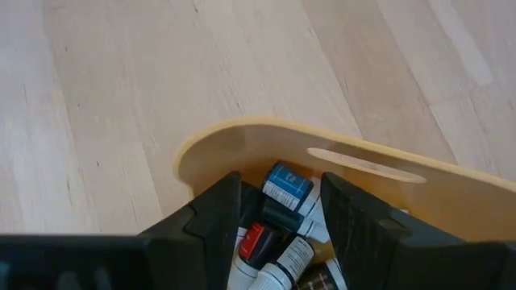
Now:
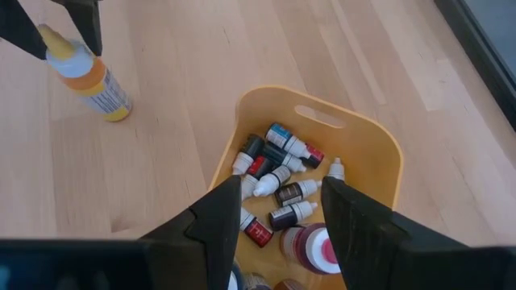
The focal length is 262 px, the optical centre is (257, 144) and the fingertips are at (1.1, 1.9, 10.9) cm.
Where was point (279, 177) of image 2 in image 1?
[291, 273]
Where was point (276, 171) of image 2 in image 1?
[287, 256]
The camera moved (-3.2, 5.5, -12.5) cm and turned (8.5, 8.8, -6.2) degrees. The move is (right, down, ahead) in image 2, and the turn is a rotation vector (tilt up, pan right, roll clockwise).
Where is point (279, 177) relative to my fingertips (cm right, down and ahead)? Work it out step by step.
Same point in image 1: (291, 273)
Lens distortion: small
Without the rotation = (291, 273) rotated by (-8.5, -8.8, 6.2) degrees = (234, 326)
Disparity in y = 326 - 177 = 149 px
Pixels from centre = 326 - 144 = 182 px
Depth = (focal length * move down - pixels from centre * move ahead) / disparity = (262 * 5.5 - 182 * (-12.5)) / 149 = (1441 - (-2275)) / 149 = 3716 / 149 = 24.9 cm
Right of the camera = (x - centre x) * depth / focal length = (279 - 257) * 24.9 / 262 = 2.1 cm
Down from the camera = (y - centre y) * depth / focal length = (177 - 144) * 24.9 / 262 = 3.1 cm
Offset = (right, down, depth) - fingertips = (2.1, 3.1, 24.9) - (1.1, 1.9, 10.9) = (1.0, 1.2, 14.0) cm
Would the fingertips close on that exact spot? no
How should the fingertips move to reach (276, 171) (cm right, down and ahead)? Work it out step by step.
Same point in image 1: (287, 256)
Lens distortion: small
Without the rotation = (287, 256) rotated by (-8.5, -8.8, 6.2) degrees = (232, 306)
Disparity in y = 306 - 171 = 135 px
Pixels from centre = 306 - 144 = 162 px
Depth = (focal length * move down - pixels from centre * move ahead) / disparity = (262 * 5.5 - 162 * (-12.5)) / 135 = (1441 - (-2025)) / 135 = 3466 / 135 = 25.7 cm
Right of the camera = (x - centre x) * depth / focal length = (276 - 257) * 25.7 / 262 = 1.9 cm
Down from the camera = (y - centre y) * depth / focal length = (171 - 144) * 25.7 / 262 = 2.6 cm
Offset = (right, down, depth) - fingertips = (1.9, 2.6, 25.7) - (1.1, 1.9, 10.9) = (0.8, 0.7, 14.8) cm
Would the fingertips close on that exact spot? no
